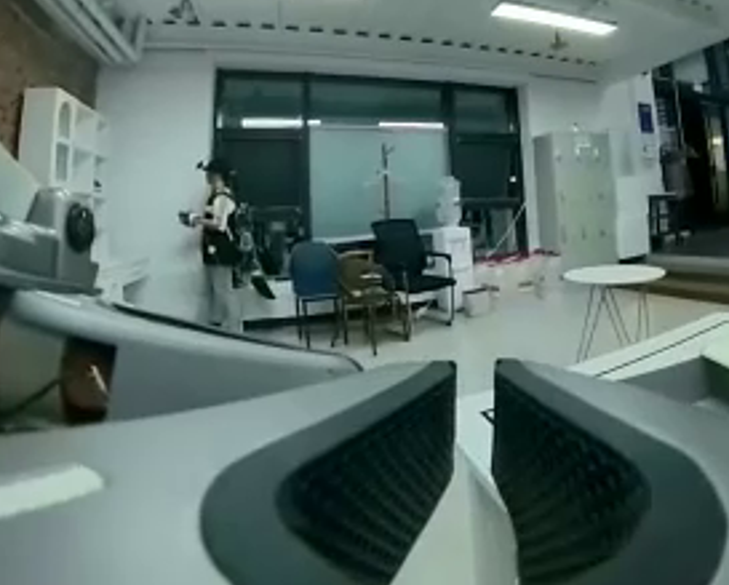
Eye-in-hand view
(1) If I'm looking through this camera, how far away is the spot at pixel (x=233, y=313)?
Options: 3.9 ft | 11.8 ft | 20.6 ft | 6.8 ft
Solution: 11.8 ft
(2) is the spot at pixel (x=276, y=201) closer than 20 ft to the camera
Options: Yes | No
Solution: Yes
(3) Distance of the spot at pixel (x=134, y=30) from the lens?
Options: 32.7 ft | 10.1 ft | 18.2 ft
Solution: 10.1 ft
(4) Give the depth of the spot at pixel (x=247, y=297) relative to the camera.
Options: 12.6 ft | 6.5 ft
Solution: 12.6 ft
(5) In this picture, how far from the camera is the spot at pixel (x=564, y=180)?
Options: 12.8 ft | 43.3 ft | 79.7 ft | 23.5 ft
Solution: 12.8 ft
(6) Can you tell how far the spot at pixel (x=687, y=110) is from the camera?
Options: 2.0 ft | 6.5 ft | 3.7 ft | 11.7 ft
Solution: 11.7 ft
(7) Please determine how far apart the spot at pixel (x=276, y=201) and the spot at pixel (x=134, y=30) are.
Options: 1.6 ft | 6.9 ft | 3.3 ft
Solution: 6.9 ft
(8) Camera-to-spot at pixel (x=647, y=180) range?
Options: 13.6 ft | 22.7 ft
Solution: 13.6 ft
